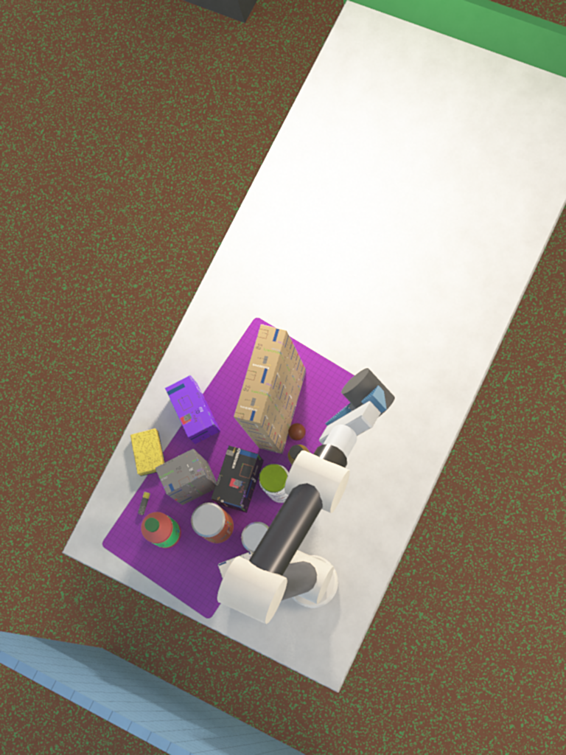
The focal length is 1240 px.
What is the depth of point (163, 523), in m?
2.66
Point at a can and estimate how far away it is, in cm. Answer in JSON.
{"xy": [212, 523], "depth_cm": 264.4}
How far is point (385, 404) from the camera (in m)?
2.35
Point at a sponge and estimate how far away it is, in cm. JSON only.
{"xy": [147, 451], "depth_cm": 279.3}
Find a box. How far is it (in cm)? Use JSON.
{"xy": [237, 478], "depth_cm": 269.5}
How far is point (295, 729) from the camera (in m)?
3.28
